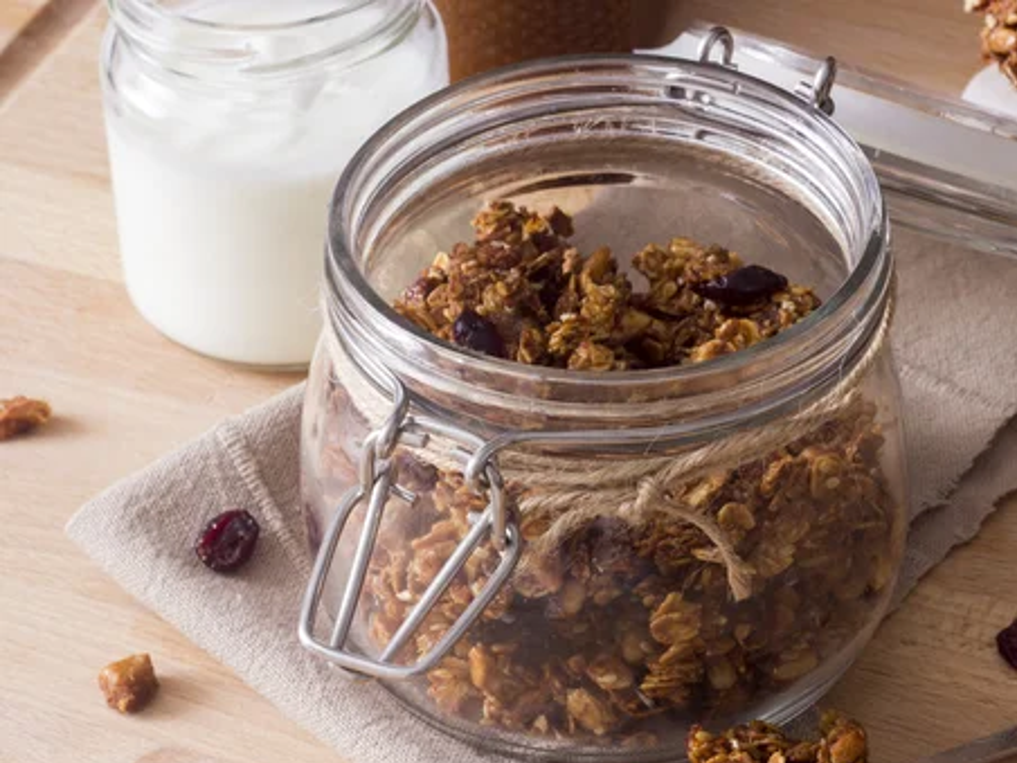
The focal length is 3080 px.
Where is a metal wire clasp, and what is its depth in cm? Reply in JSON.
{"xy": [370, 530], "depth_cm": 53.4}
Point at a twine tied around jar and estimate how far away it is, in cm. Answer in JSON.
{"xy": [628, 476], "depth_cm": 53.5}
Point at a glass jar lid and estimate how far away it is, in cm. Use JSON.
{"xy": [928, 151], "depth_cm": 69.4}
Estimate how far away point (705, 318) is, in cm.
58.3
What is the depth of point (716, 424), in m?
0.534
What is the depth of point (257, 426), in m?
0.631
